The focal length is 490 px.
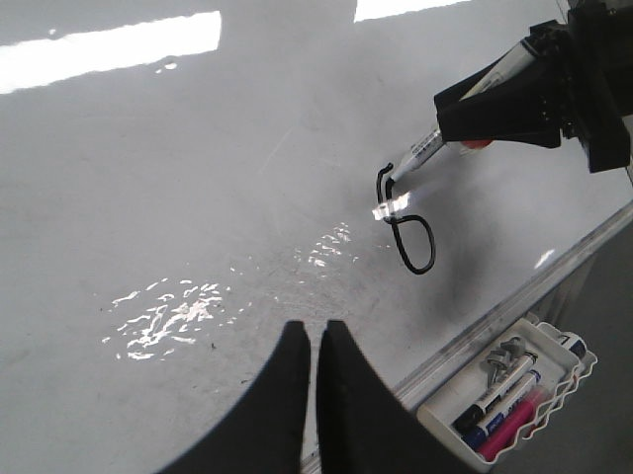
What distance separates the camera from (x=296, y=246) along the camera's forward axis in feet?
1.014

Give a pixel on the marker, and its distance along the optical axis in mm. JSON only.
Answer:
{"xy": [425, 148], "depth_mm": 340}

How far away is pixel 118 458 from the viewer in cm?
23.2

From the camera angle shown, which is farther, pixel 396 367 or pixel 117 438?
pixel 396 367

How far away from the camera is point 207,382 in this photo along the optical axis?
26.2 cm

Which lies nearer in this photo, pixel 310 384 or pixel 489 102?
pixel 310 384

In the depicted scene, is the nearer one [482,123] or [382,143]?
[482,123]

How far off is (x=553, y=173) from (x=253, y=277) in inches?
13.65

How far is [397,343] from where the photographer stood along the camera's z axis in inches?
13.30

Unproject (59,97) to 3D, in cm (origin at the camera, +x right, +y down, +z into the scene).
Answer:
(-13.0, -6.1, 24.8)

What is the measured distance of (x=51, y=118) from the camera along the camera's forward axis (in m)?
0.244

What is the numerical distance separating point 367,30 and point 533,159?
0.212 meters

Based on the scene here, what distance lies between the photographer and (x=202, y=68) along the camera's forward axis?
0.970 feet

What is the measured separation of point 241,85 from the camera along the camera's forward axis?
30.9cm

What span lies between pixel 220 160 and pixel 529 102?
0.604 ft

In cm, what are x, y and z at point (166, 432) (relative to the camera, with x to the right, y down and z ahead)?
(-7.5, 10.7, 24.6)

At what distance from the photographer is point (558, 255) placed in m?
0.466

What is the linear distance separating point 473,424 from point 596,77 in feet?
1.191
